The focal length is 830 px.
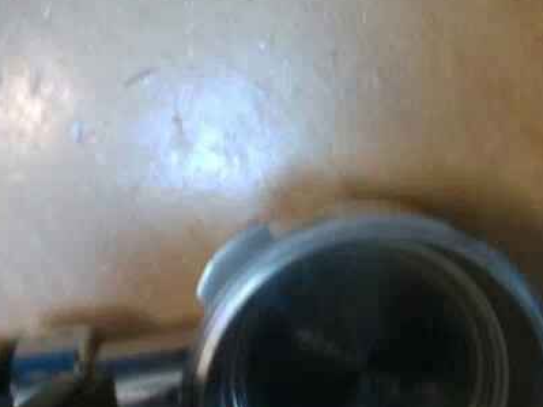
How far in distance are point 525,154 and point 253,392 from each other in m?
0.068

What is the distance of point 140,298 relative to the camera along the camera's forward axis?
0.536 feet

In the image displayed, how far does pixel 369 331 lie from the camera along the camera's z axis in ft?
0.452

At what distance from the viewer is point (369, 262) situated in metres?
0.134

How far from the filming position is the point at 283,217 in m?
0.159

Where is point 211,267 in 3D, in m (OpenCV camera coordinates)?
(-0.010, 0.010, 0.136)

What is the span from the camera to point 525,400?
13.0 centimetres

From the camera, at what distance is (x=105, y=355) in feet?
0.496

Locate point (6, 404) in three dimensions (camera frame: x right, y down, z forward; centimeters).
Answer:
(-4.4, 3.4, 14.4)

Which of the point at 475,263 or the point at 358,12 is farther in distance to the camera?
the point at 358,12

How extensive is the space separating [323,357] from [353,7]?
0.208 feet

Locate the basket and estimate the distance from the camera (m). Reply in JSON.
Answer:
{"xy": [376, 372], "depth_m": 0.138}

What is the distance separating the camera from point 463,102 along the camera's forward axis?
6.04 inches

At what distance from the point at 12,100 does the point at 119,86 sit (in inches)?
0.76

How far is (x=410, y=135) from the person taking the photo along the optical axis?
0.155 m

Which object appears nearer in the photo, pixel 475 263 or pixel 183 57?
pixel 475 263

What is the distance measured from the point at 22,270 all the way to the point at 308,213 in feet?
0.182
